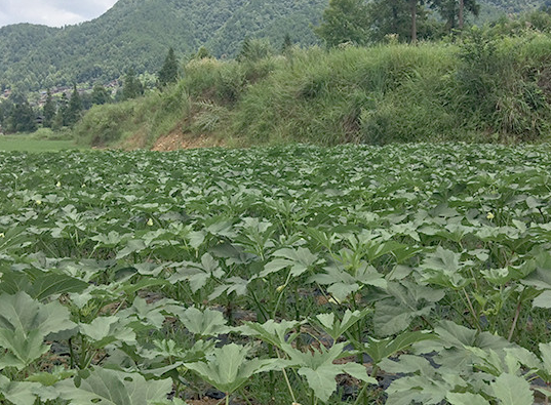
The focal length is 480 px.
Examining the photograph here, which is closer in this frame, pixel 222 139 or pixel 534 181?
pixel 534 181

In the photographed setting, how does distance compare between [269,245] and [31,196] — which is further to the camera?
[31,196]

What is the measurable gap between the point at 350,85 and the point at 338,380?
45.9 feet

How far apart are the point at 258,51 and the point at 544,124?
11899 millimetres

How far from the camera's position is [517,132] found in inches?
490

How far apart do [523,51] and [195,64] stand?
1306cm

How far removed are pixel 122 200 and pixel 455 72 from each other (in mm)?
11744

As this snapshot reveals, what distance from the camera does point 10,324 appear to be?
48.7 inches

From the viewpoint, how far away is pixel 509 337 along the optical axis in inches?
66.1

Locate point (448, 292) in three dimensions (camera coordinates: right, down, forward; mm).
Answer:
(852, 442, 2462)

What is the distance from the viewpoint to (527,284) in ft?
5.42

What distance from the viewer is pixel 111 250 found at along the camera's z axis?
3.08 m

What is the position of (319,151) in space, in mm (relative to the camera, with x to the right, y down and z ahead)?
(798, -945, 8801)

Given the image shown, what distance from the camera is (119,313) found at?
1501 mm

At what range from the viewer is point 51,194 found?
13.7 ft

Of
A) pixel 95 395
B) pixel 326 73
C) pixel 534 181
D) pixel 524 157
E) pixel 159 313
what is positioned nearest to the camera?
pixel 95 395

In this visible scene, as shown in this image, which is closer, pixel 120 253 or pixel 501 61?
pixel 120 253

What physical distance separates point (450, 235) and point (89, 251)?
7.72 feet

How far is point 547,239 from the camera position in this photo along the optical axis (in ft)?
6.92

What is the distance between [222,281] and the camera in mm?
2264

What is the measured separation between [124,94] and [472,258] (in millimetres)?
44402

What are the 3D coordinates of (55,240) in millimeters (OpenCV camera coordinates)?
(-1529, 264, 3259)

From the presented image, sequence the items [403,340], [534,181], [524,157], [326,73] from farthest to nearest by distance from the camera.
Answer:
[326,73] → [524,157] → [534,181] → [403,340]
